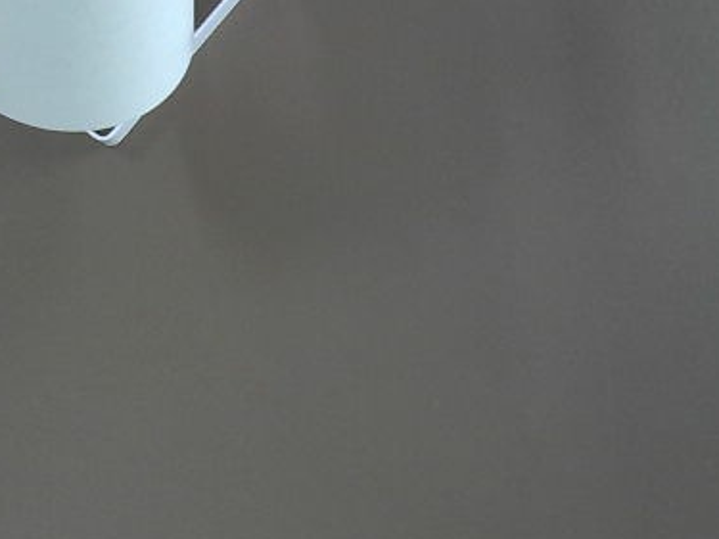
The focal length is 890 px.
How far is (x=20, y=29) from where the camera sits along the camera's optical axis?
23.3 cm

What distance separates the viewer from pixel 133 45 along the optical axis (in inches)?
9.70

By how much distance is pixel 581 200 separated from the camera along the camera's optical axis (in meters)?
0.37

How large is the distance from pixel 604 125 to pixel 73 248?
0.724ft

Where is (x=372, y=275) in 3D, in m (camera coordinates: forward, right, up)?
(0.364, 0.005, -0.002)

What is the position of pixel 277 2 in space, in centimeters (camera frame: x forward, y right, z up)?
(36.3, -3.3, 10.7)

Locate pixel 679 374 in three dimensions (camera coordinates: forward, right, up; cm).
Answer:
(37.0, 13.1, -4.3)

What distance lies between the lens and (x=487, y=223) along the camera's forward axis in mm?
366

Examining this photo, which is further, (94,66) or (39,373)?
(39,373)

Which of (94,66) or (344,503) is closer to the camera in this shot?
(94,66)

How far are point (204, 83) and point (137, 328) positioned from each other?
10.3 cm

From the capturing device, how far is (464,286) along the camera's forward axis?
1.200ft

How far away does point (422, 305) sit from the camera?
0.36 meters

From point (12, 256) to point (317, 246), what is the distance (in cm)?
12.3

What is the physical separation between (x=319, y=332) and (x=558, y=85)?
0.14 meters

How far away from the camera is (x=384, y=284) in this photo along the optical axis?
14.32 inches

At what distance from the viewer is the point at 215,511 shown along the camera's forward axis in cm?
35.9

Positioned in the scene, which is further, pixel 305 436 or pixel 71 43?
pixel 305 436

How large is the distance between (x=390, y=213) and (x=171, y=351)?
10.5 cm

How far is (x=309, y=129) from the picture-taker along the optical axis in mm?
363

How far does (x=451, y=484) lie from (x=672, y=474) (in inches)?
3.57
